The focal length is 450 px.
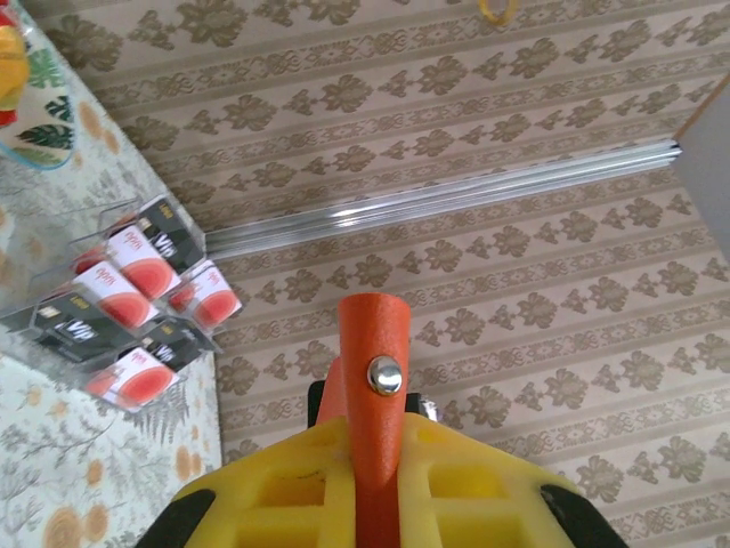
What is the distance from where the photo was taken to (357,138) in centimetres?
69.6

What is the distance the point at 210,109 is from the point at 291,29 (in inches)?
6.10

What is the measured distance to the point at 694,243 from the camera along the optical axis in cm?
82.3

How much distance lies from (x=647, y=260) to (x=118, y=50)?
2.901 feet

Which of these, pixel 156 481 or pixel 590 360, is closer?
pixel 156 481

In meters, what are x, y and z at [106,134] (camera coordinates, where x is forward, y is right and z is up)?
(0.514, -0.306, 0.164)

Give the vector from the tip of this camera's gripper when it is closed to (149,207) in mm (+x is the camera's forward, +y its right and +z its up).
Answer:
(255, -175, 88)

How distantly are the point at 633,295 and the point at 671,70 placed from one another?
373mm

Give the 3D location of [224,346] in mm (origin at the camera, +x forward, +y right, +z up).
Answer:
(791, -258, -128)

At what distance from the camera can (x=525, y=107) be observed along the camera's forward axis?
0.711 m

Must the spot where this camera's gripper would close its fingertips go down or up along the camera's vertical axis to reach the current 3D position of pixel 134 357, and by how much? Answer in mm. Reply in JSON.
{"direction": "down", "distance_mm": 40}

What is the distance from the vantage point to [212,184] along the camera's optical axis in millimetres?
718

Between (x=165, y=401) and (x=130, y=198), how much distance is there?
25.1 cm

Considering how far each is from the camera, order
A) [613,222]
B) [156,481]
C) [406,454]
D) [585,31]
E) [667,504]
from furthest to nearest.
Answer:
[613,222]
[667,504]
[585,31]
[156,481]
[406,454]

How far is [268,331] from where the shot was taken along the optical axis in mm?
797

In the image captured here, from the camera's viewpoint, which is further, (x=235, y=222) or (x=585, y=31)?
(x=235, y=222)

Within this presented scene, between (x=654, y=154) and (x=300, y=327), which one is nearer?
(x=300, y=327)

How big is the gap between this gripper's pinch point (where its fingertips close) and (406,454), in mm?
22

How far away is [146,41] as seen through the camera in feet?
1.573

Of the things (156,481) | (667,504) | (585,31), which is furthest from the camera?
(667,504)

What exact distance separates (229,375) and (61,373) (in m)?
0.425

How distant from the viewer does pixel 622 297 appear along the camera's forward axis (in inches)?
31.09

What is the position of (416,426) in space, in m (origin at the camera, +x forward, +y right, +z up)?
(0.084, 0.009, -0.029)

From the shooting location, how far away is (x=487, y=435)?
70.9 centimetres

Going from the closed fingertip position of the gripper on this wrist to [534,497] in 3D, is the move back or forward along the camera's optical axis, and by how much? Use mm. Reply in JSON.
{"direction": "back", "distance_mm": 34}

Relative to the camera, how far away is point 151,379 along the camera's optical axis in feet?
1.413

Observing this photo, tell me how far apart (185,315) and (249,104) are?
0.994 feet
